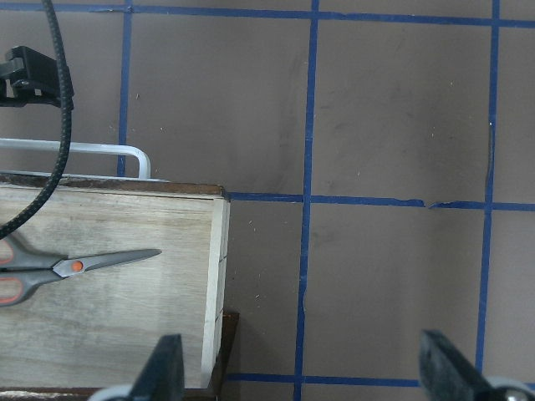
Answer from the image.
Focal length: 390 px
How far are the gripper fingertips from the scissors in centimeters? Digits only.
33.2

